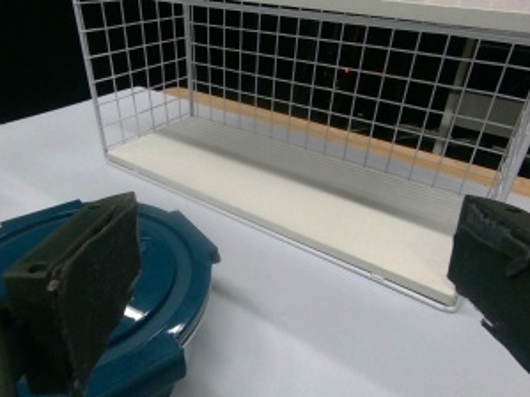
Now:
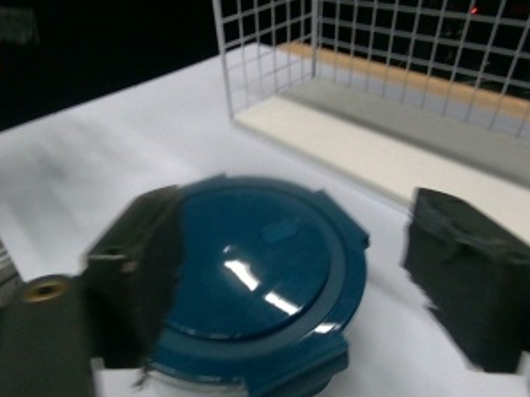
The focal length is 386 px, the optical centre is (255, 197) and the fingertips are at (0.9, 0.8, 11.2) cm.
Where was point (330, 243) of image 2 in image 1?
[178, 256]
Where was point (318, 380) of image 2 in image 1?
[160, 388]
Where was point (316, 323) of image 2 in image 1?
[157, 329]
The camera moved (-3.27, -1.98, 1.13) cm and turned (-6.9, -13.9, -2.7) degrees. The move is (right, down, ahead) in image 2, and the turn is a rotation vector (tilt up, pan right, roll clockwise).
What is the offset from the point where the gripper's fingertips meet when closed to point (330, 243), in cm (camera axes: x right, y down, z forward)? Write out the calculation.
Same point in image 1: (178, 256)
Lens distortion: small
Corrected for the turn = (178, 256) rotated by (6.9, 13.9, 2.7) degrees = (272, 207)
Shift in x = 272 − 330 = -58 px
Pixels from centre = 272 − 255 = 17 px
Depth = (focal length × move right − pixels from centre × move ahead) ÷ shift = (386 × (-3.27) − 17 × 1.13) ÷ (-58) = (-1262.22 − 19.21) ÷ (-58) = -1281.43 ÷ (-58) = 22.1 cm
Right of the camera = (x − centre x) × depth ÷ focal length = (330 − 255) × 22.1 ÷ 386 = 4.3 cm
Down from the camera = (y − centre y) × depth ÷ focal length = (243 − 197) × 22.1 ÷ 386 = 2.6 cm
From the fingertips = (right, down, depth) − fingertips = (4.3, 2.6, 22.1) − (0.9, 0.8, 11.2) = (3.4, 1.8, 10.9) cm
Between the fingers? no
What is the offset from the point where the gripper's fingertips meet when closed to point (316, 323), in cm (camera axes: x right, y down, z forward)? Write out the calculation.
Same point in image 1: (157, 329)
Lens distortion: small
Corrected for the turn = (157, 329) rotated by (6.9, 13.9, 2.7) degrees = (250, 273)
Shift in x = 250 − 316 = -66 px
Pixels from centre = 250 − 255 = -5 px
Depth = (focal length × move right − pixels from centre × move ahead) ÷ shift = (386 × (-3.27) − (-5) × 1.13) ÷ (-66) = (-1262.22 − (-5.65)) ÷ (-66) = -1256.57 ÷ (-66) = 19.0 cm
Right of the camera = (x − centre x) × depth ÷ focal length = (316 − 255) × 19.0 ÷ 386 = 3.0 cm
Down from the camera = (y − centre y) × depth ÷ focal length = (323 − 197) × 19.0 ÷ 386 = 6.2 cm
From the fingertips = (right, down, depth) − fingertips = (3.0, 6.2, 19.0) − (0.9, 0.8, 11.2) = (2.1, 5.4, 7.8) cm
Between the fingers? no
